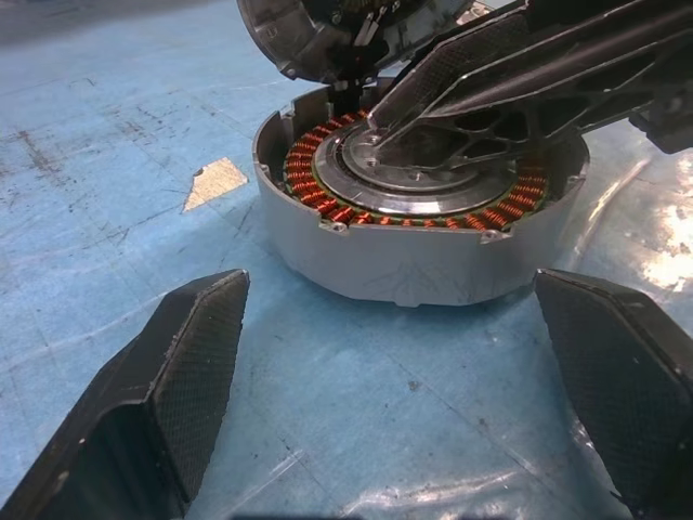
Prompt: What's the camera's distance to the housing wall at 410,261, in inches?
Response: Approximately 3.8 inches

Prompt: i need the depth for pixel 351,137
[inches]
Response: Approximately 5.2 inches

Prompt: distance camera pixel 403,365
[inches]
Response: Approximately 4.3 inches

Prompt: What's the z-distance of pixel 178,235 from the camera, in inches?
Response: Approximately 5.8 inches

